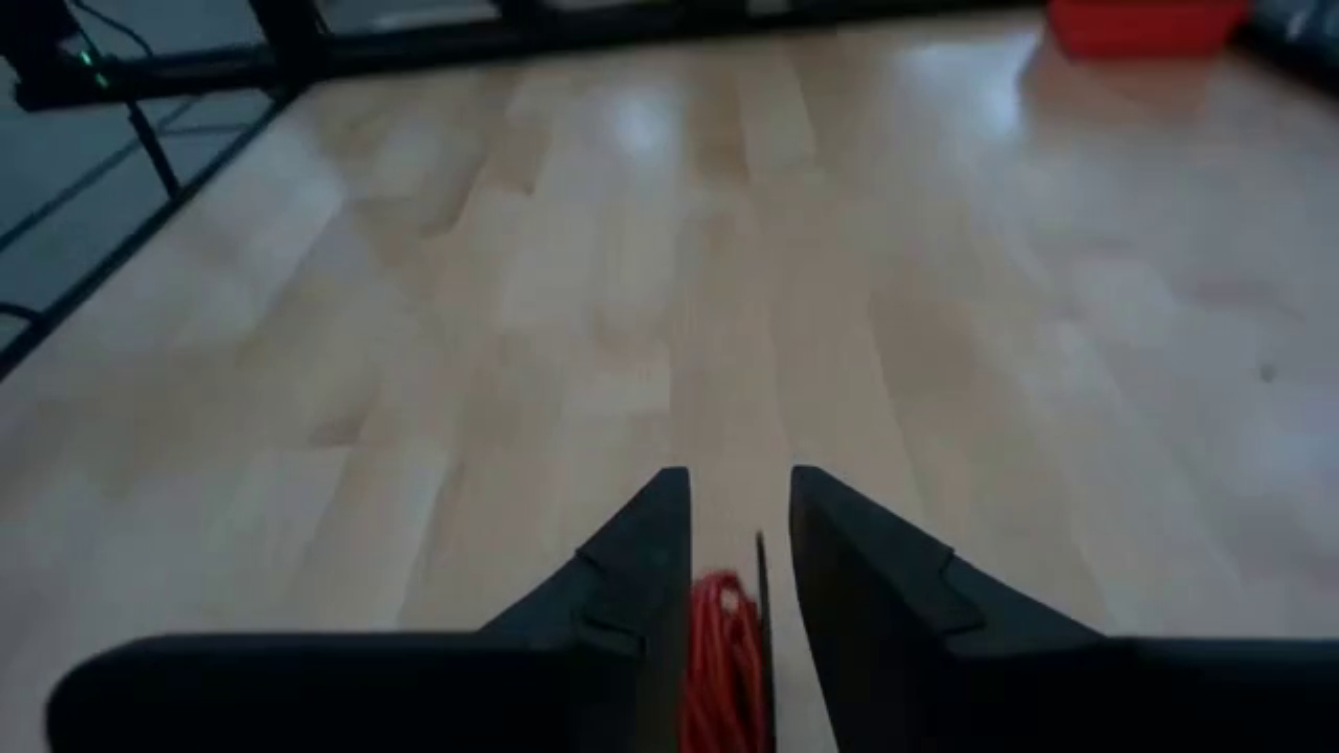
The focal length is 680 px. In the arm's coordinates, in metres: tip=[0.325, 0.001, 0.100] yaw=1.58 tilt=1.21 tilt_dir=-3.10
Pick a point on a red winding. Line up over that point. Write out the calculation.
Red winding: at (722, 636)
Going straight down, the gripper lands at: (752, 736)
Offset right in the image ≈ -0.007 m
Offset up in the image ≈ 0.026 m
Image right, in the arm's axes = (cos(yaw), sin(yaw)) = (cos(1.58), sin(1.58)) = (-0.009, 1.000)
Image up, in the arm's axes = (-sin(yaw), cos(yaw)) = (-1.000, -0.009)
Move = offset right × image right + offset up × image up = -0.007 × (-0.009, 1.000) + 0.026 × (-1.000, -0.009) = (-0.026, -0.007) m
Goal = tip + move = (0.325, 0.001) + (-0.026, -0.007) = (0.299, -0.006) m
Distance to move = √((-0.026)² + (-0.007)²) = 0.027 m
Lined up before the move (within 0.02 m)? 0.027 ≥ 0.02, so no
